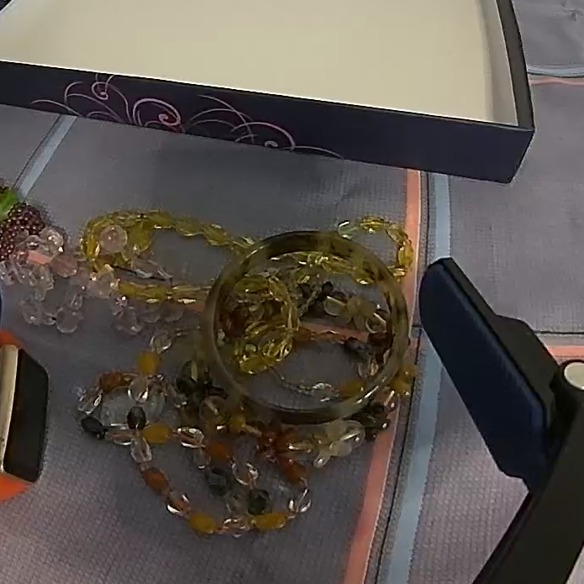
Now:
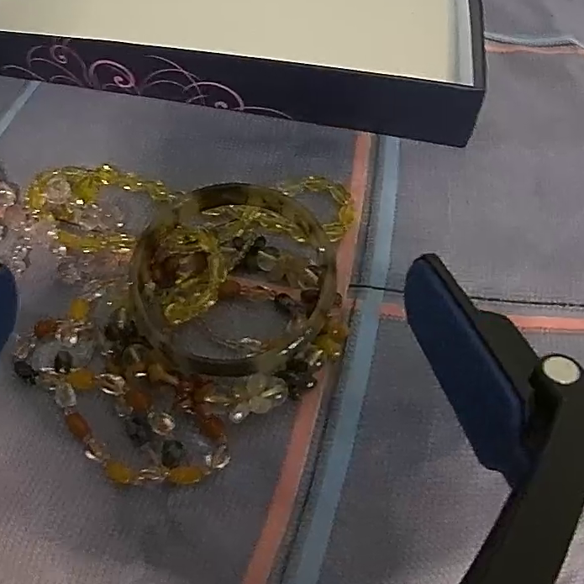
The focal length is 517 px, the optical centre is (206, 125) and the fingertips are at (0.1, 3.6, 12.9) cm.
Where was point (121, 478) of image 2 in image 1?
[204, 528]
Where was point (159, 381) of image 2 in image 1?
[240, 433]
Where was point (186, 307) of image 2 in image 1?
[260, 356]
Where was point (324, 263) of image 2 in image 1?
[395, 308]
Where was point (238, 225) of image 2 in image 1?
[304, 271]
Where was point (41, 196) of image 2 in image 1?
[97, 244]
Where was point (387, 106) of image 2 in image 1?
[440, 147]
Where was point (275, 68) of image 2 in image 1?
[326, 109]
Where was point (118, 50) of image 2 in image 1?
[165, 89]
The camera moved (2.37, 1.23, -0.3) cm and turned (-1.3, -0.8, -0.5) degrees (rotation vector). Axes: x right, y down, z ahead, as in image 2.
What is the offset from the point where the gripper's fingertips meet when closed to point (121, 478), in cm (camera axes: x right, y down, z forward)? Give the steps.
Match in image 1: (204, 528)
Lens distortion: too large to triangulate
Estimated depth ≈ 11.6 cm
Right of the camera ≈ -2.3 cm
Down from the camera ≈ 9.6 cm
Offset = (right, down, depth) − fingertips = (-2.3, 9.6, 11.6) − (0.1, 3.6, 12.9) = (-2.4, 6.0, -1.3) cm
Would the fingertips close on that exact spot? no
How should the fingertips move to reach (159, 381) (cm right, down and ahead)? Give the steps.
Match in image 1: (240, 433)
Lens distortion: too large to triangulate
Estimated depth ≈ 13.3 cm
Right of the camera ≈ -1.3 cm
Down from the camera ≈ 7.2 cm
Offset = (right, down, depth) − fingertips = (-1.3, 7.2, 13.3) − (0.1, 3.6, 12.9) = (-1.4, 3.6, 0.4) cm
Would the fingertips close on that exact spot? no
